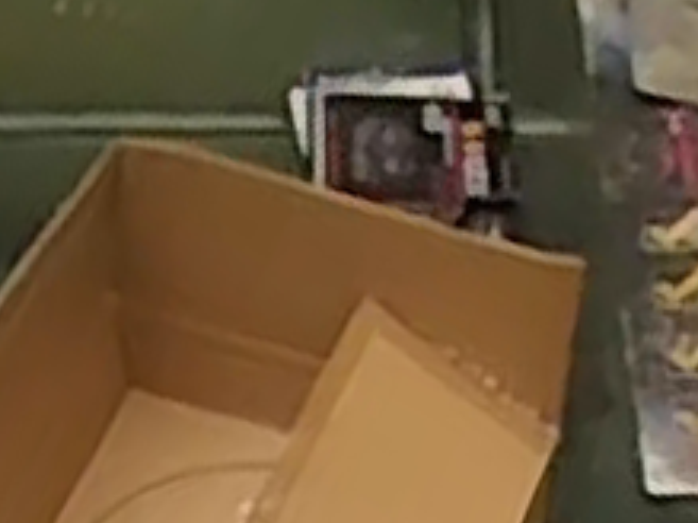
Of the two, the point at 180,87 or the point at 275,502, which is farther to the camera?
the point at 180,87

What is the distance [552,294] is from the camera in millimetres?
1721

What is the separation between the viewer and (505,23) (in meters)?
2.44

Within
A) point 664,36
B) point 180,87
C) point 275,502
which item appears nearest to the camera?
point 275,502

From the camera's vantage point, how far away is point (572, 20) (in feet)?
8.04

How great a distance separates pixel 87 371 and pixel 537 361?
37.9 cm

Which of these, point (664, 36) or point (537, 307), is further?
point (664, 36)

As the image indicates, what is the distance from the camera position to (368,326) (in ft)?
5.94

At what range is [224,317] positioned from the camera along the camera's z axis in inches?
74.49

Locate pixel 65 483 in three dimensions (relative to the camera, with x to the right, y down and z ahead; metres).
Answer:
(-0.239, 0.188, 1.860)

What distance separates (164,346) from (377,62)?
2.071 ft

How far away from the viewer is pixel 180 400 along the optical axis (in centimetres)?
192.6

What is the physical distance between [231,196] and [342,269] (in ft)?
0.37

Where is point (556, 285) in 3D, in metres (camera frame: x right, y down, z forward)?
(0.163, 0.019, 1.714)

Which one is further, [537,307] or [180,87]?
[180,87]

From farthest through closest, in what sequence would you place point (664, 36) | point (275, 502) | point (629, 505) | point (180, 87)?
1. point (180, 87)
2. point (664, 36)
3. point (629, 505)
4. point (275, 502)

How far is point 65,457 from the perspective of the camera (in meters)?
1.85

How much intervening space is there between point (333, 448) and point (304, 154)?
683 mm

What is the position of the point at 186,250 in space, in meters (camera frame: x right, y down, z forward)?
(-0.136, -0.009, 1.853)

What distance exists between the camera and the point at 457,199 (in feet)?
7.24

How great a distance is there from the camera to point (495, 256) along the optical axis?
5.632 feet

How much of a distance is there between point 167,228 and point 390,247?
0.657 ft

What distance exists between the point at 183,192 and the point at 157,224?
53mm
